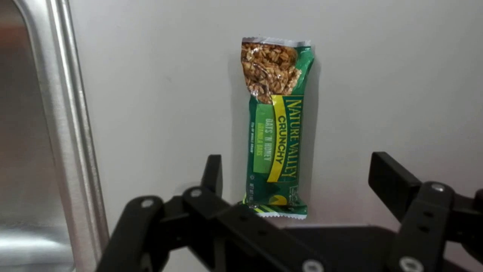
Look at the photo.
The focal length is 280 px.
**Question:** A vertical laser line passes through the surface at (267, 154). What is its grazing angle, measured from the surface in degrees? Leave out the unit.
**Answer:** 82

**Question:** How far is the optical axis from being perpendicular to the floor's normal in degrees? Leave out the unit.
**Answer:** 77

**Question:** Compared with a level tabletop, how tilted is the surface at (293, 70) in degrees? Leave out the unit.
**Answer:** 30

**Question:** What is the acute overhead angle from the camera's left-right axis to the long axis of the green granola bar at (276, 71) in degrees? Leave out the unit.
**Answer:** 90

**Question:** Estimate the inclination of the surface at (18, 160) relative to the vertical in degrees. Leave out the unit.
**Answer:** 88

